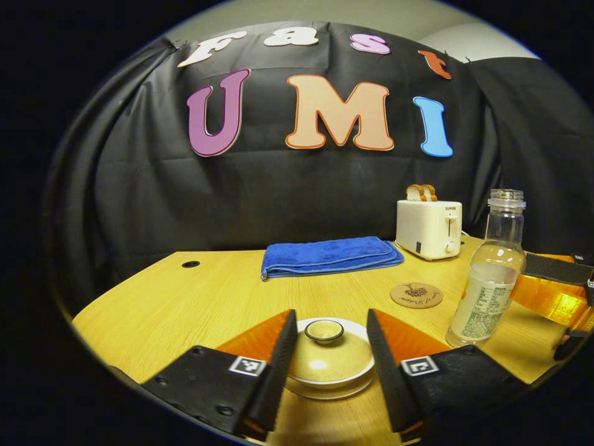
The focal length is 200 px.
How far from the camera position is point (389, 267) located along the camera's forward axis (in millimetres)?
408

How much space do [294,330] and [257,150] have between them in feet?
1.896

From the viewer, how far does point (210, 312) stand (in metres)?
0.268

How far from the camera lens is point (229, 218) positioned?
632 mm

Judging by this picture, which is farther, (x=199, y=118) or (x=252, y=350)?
(x=199, y=118)

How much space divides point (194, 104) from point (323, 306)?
30.78 inches

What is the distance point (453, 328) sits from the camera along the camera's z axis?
126 mm

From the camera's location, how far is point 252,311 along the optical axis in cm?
27.7

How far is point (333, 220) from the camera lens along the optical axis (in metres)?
0.614

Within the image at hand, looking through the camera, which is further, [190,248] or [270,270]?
[190,248]

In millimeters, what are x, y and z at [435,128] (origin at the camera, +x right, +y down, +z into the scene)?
(476, -397, 503)

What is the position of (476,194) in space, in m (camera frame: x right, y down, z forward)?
(0.656, -0.130, 0.505)

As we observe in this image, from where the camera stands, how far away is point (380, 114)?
1.712 feet

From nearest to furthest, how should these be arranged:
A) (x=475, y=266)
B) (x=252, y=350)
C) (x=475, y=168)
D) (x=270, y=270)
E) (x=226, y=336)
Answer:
(x=252, y=350) → (x=475, y=266) → (x=226, y=336) → (x=270, y=270) → (x=475, y=168)

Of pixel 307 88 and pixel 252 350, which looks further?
pixel 307 88

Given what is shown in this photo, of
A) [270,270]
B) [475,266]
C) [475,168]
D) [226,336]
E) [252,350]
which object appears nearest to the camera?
[252,350]

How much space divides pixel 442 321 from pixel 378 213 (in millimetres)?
473

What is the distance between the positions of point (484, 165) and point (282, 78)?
810 mm

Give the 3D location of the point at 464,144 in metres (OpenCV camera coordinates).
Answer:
(0.614, -0.352, 0.489)

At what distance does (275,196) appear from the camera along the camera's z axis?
60.7 cm

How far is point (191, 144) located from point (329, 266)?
2.073 feet

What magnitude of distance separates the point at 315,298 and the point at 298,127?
0.529 metres

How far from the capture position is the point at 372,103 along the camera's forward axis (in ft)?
1.685
